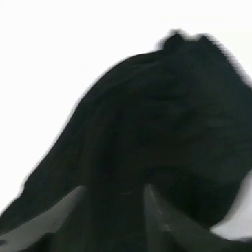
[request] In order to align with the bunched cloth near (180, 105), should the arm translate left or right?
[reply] right
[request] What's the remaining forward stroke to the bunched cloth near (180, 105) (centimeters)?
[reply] Around 10.8 centimeters to go.
